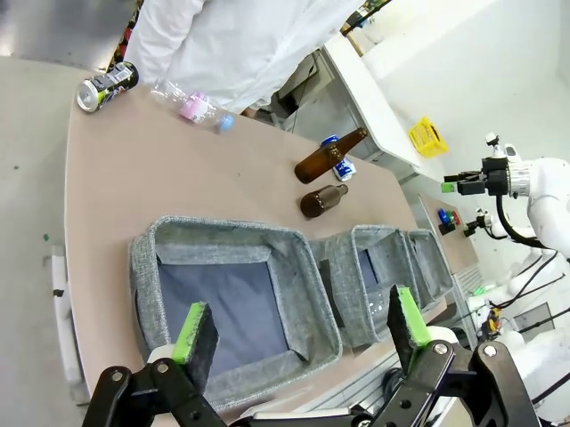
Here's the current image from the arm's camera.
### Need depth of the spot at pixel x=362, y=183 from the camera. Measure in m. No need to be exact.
Around 1.00m.

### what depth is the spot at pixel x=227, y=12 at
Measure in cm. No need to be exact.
Around 52cm.

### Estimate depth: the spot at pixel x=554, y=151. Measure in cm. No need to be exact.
Around 241cm.

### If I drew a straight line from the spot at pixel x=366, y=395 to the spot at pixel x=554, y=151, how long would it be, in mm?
Around 3210mm.

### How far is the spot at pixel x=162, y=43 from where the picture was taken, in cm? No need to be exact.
Around 51cm.

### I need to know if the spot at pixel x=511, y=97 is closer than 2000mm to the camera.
No.

